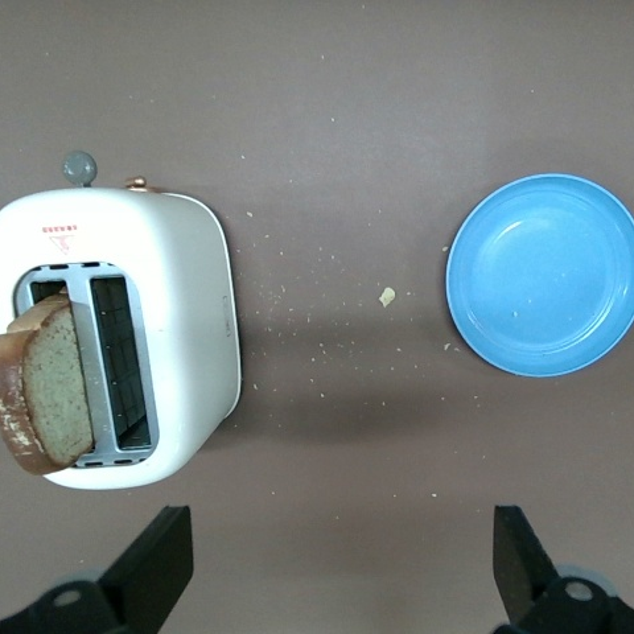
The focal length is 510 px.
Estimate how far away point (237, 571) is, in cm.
57.5
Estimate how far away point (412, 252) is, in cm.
51.5
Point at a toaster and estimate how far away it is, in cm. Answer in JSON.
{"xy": [139, 254], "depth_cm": 34.9}
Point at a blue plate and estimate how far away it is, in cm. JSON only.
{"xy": [547, 267], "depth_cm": 51.2}
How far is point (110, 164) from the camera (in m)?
0.493
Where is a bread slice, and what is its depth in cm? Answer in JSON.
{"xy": [36, 382], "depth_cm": 31.1}
